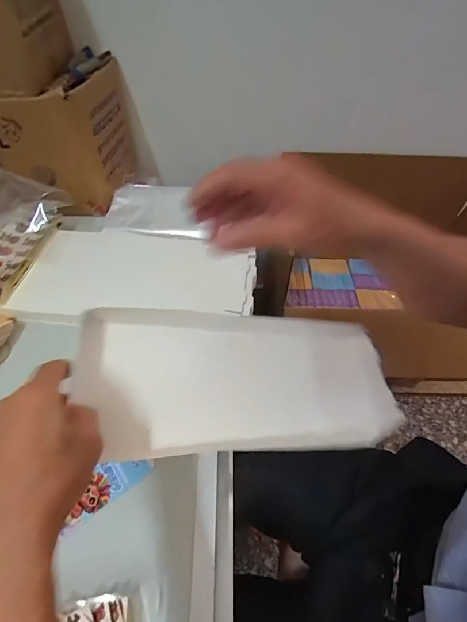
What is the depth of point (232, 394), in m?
0.358
